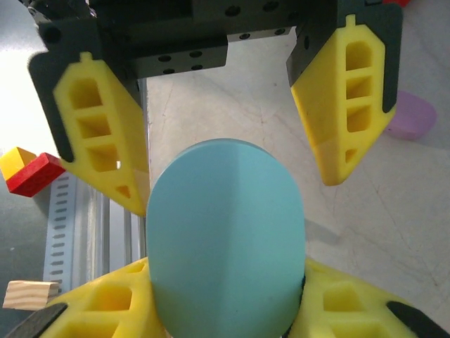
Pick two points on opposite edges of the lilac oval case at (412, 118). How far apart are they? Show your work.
True size ≈ 4.3 cm
Edge pixels: (405, 139), (420, 98)
Size in pixels = √((420 - 405)² + (139 - 98)²) = 44 px
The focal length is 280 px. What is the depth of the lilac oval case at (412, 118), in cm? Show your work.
Distance from the camera = focal length × true size / size in pixels = 280 × 4.3 / 44 = 27.4 cm
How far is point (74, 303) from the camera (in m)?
0.06
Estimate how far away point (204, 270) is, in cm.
6.8
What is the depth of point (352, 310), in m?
0.06
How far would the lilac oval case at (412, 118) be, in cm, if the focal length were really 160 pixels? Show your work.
Distance from the camera = focal length × true size / size in pixels = 160 × 4.3 / 44 = 15.6 cm
